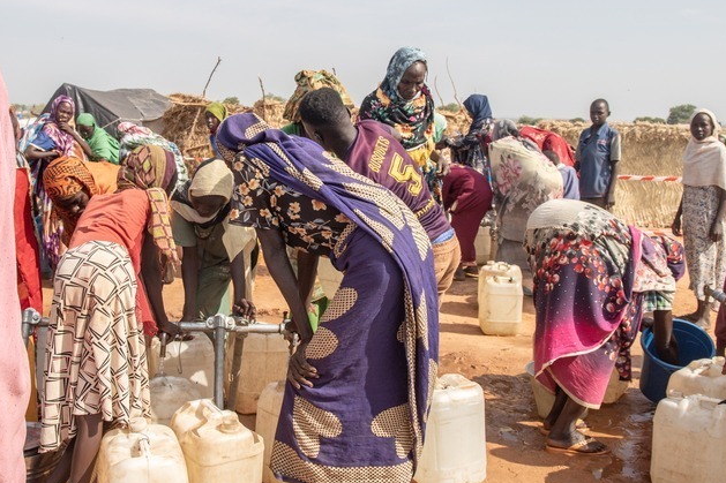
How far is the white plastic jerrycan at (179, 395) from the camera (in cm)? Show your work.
Edge pixels: (149, 398), (211, 398)
Real span ≈ 30.9 cm
Span in the image = 211 - 149 = 62 px
Focal length ≈ 760 px
Depth = focal length * real span / span in the image = 760 * 30.9 / 62 = 378.8 cm
